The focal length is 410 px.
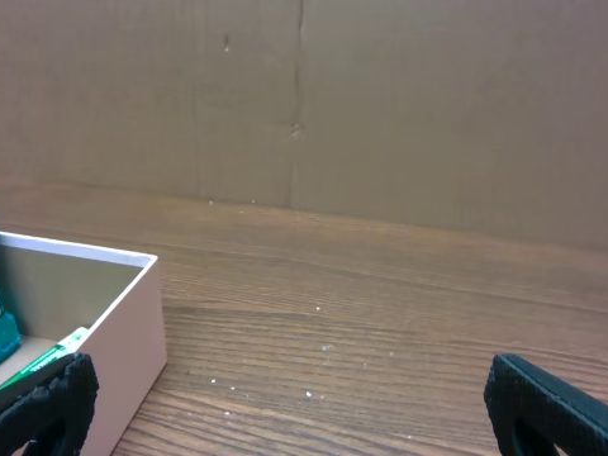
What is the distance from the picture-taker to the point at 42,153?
65.8 cm

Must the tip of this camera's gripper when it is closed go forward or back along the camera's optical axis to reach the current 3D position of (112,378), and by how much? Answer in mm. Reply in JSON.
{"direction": "forward", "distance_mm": 154}

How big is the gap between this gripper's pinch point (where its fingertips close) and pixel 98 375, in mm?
187

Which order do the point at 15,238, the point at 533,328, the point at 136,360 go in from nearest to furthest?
the point at 136,360 < the point at 15,238 < the point at 533,328

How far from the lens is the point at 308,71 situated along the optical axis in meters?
0.551

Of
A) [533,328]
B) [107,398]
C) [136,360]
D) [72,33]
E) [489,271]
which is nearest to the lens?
[107,398]

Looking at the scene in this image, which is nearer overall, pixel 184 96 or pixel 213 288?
pixel 213 288

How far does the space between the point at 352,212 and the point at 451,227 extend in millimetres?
147

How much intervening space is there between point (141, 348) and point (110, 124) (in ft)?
1.492

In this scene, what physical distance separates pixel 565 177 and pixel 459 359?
341 millimetres

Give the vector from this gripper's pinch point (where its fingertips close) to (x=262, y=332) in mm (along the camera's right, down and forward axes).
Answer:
(-34, 63, 288)

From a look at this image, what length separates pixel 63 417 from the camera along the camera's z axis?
0.270 feet

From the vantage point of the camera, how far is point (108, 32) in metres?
0.562

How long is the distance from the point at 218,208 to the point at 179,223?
7.7cm

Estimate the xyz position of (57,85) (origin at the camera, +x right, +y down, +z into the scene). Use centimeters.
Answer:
(-37.5, -21.7, 60.3)

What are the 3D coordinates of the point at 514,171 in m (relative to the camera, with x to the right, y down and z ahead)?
(0.287, -0.077, 0.571)

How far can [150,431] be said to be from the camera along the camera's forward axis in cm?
28.1

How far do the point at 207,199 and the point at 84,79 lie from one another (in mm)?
254

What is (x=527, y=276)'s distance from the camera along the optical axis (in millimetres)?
512

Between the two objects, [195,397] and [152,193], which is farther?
[152,193]

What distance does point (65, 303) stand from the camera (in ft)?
1.083

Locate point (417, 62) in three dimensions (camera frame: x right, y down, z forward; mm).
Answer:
(144, -211, 530)

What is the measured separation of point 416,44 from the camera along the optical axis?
0.521 meters

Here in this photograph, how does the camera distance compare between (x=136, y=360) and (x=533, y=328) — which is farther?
(x=533, y=328)

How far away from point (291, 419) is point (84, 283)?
0.193 metres

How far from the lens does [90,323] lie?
0.339m

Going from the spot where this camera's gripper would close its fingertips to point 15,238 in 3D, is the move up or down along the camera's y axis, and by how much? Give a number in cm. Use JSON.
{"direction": "up", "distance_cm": 2.6}
